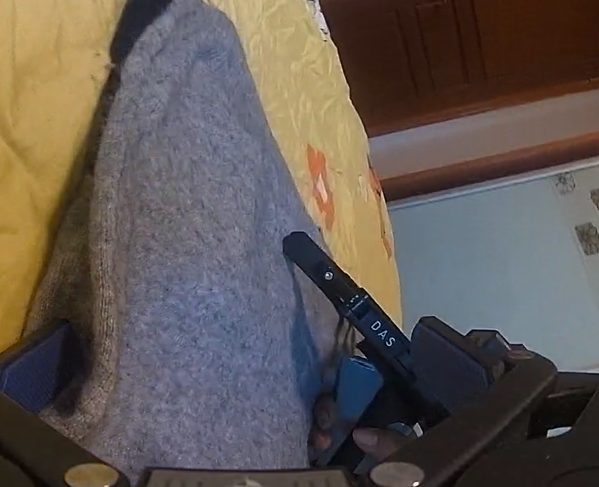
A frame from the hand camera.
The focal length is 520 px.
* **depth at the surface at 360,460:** 33.7cm.
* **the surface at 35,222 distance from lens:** 14.2cm.
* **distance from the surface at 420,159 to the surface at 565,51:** 102.0cm.
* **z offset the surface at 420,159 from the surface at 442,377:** 260.1cm.
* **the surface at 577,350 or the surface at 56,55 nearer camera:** The surface at 56,55.
